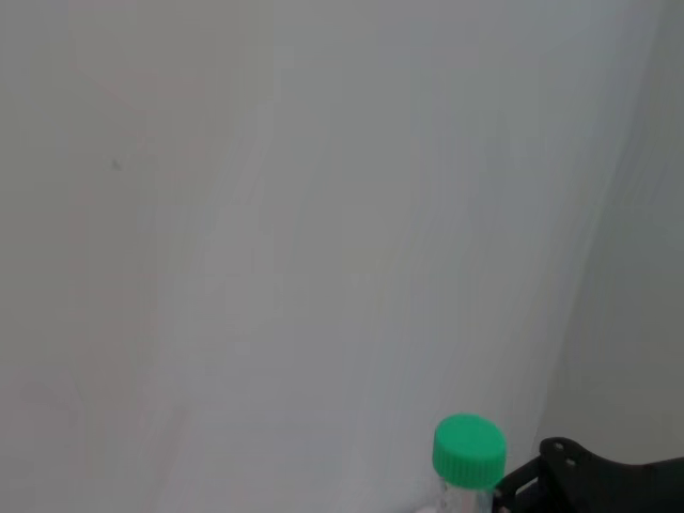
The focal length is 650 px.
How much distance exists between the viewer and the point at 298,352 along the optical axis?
1.725 feet

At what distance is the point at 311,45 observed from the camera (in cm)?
44.6

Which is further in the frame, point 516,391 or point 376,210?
point 516,391

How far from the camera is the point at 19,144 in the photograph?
319mm

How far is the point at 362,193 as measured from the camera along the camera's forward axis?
53.9 cm

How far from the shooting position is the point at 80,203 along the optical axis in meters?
0.350

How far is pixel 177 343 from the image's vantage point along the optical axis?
42.4cm

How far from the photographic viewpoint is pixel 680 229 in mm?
961

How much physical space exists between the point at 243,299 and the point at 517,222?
18.24 inches

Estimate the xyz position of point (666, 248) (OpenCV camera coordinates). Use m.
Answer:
(0.490, -0.016, 0.972)

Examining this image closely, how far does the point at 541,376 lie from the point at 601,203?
0.285 m

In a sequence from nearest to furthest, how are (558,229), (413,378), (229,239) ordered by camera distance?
(229,239)
(413,378)
(558,229)

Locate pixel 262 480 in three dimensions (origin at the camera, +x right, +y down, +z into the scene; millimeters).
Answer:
(-58, 178, 527)

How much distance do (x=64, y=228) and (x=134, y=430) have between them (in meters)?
0.143

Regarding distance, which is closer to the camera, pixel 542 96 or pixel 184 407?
pixel 184 407

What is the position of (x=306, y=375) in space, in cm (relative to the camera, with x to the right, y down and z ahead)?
(-2.4, 9.7, 54.2)

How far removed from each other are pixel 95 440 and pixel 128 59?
0.731ft

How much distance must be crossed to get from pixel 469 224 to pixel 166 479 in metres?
0.419

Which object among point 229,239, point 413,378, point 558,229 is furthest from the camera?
point 558,229

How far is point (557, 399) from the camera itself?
1.063 m

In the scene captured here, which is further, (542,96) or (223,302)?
(542,96)

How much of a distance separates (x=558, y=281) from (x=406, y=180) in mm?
493

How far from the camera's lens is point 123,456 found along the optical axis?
41.3cm
